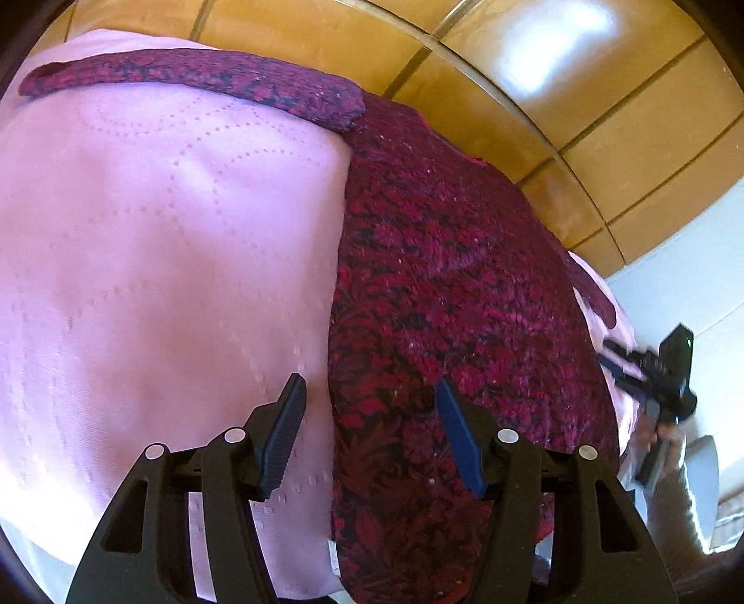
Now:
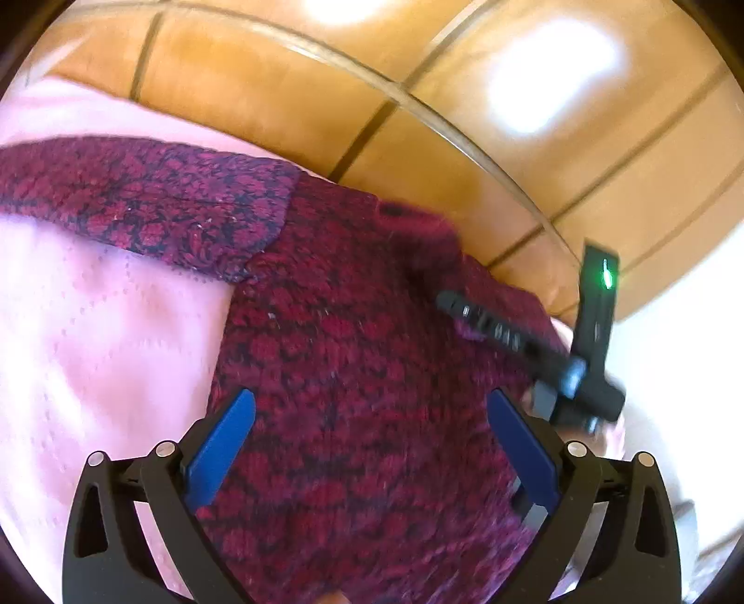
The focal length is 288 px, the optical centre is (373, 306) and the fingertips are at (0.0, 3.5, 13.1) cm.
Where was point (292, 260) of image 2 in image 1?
[381, 127]
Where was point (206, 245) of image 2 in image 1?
[325, 104]
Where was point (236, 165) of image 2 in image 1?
[318, 73]
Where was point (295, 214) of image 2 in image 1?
[371, 105]
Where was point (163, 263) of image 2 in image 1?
[287, 113]
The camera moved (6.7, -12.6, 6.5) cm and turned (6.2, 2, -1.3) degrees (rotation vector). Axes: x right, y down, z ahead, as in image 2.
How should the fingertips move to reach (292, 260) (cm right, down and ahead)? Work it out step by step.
In image 1: (381, 127)
Lens distortion: too large to triangulate
Estimated depth ≈ 22.0 cm
Right of the camera ≈ -6.4 cm
Down from the camera ≈ -3.7 cm
From the fingertips = (right, down, depth) - fingertips = (-6.4, -3.7, 22.0) - (0.0, 3.5, 13.1) = (-6.4, -7.2, 8.9) cm
Would the fingertips close on that exact spot? no
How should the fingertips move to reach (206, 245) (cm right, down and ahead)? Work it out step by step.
In image 1: (325, 104)
Lens distortion: too large to triangulate
Estimated depth ≈ 17.8 cm
Right of the camera ≈ -11.9 cm
Down from the camera ≈ -4.4 cm
From the fingertips = (right, down, depth) - fingertips = (-11.9, -4.4, 17.8) - (0.0, 3.5, 13.1) = (-11.9, -7.9, 4.7) cm
Would the fingertips close on that exact spot? no
